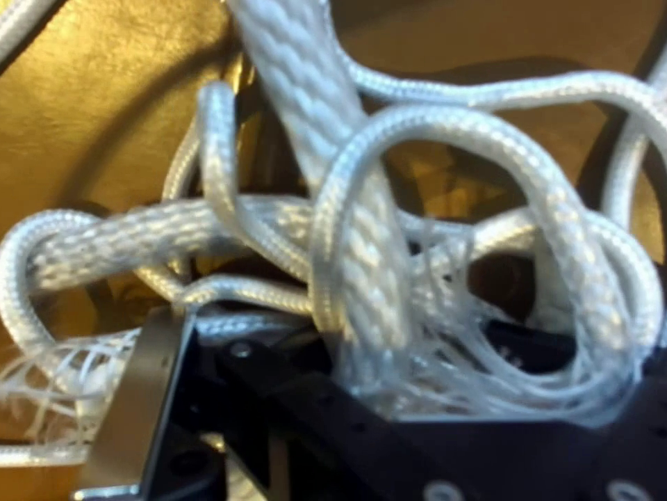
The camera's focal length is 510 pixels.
**I'd like the distance from the camera to the spot at pixel (64, 117). Round it. Use a full sentence.**
The depth of the spot at pixel (64, 117) is 13 centimeters.

**In the actual world, the spot at pixel (404, 131) is how far from the spot at pixel (326, 435)? Round it. Use a full sentence.**
The real-world distance between the spot at pixel (404, 131) and the spot at pixel (326, 435) is approximately 7 centimeters.

**Range to the spot at pixel (310, 117)? Round it. Use a full sentence.**
The spot at pixel (310, 117) appears at a camera distance of 11 centimeters.

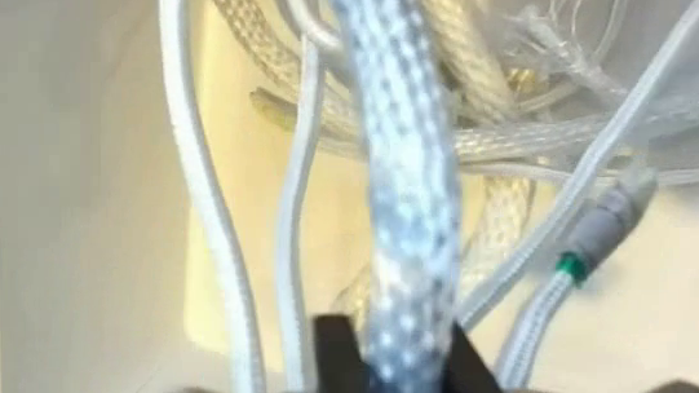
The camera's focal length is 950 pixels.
**I'd like the distance from the camera to the spot at pixel (168, 135). Round it. Use a full sentence.**
The depth of the spot at pixel (168, 135) is 44 centimeters.

**In the actual world, the spot at pixel (663, 371) is how far from the spot at pixel (14, 391)? Round it. Use a full sentence.**
The real-world distance between the spot at pixel (663, 371) and the spot at pixel (14, 391) is approximately 28 centimeters.

**Range to the spot at pixel (120, 115)? Round it. Use a full sentence.**
The spot at pixel (120, 115) appears at a camera distance of 40 centimeters.

